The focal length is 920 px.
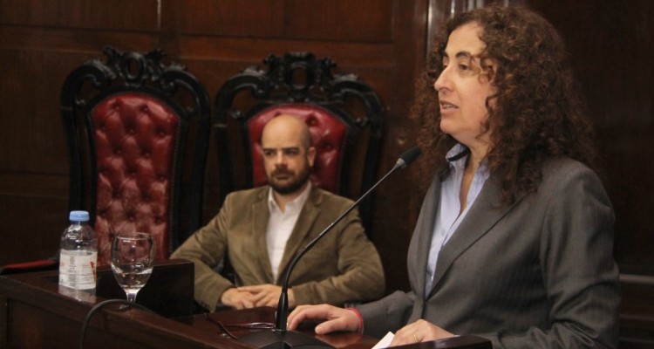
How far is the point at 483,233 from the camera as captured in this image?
2.04 metres

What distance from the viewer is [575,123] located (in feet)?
7.06

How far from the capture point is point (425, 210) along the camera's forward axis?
228 cm

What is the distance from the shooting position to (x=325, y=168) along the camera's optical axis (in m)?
3.71

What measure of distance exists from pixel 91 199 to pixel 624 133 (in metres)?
2.27

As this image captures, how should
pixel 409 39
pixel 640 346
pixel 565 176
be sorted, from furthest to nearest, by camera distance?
pixel 409 39, pixel 640 346, pixel 565 176

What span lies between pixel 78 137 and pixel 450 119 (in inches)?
97.1

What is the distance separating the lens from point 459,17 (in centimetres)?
229

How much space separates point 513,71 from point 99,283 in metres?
1.09

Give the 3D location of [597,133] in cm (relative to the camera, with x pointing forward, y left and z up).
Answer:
(346, -102, 15)

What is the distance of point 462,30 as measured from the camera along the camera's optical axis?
2.24 meters

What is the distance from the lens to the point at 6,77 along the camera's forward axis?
4422 mm

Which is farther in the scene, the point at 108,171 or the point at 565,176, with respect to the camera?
the point at 108,171

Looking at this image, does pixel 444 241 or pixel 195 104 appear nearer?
pixel 444 241

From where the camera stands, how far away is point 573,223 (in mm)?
1927

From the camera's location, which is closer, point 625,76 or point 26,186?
point 625,76

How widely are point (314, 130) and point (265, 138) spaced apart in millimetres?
260

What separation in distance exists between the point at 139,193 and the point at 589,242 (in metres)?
2.51

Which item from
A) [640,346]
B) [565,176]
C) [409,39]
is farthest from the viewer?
[409,39]

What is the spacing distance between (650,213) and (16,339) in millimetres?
2320

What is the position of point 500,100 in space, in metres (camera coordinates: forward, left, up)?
(2.13, -0.40, 0.17)

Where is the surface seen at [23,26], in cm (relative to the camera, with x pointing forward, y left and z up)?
(443, 146, 71)

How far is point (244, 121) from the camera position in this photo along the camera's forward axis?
389 cm
